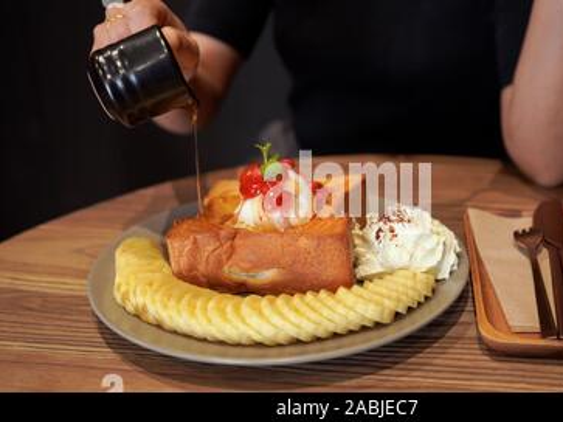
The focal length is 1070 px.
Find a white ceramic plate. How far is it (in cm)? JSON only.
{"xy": [248, 352], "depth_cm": 70.4}
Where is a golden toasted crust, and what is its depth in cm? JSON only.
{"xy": [262, 256], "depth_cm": 76.8}
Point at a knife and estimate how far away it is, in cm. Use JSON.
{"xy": [556, 249], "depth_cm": 82.6}
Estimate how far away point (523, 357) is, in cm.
72.3
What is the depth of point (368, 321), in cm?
72.1
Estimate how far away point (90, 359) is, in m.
0.738
